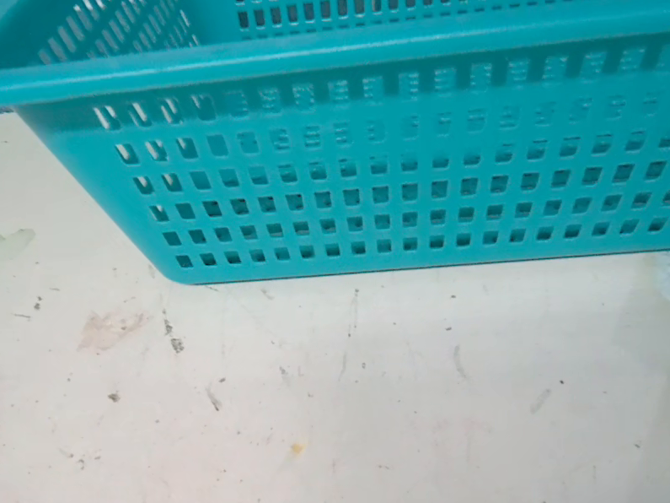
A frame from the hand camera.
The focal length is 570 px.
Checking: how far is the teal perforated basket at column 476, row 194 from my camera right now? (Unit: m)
I'd say 0.216 metres.
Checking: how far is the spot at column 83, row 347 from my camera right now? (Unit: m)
I'd say 0.242 metres.
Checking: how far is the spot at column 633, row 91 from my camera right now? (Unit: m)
I'd say 0.183 metres.
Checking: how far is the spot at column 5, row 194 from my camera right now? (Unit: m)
I'd say 0.343 metres.
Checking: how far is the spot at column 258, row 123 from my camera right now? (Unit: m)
I'd say 0.192 metres.
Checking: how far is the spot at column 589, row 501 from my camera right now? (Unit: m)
I'd say 0.168 metres.
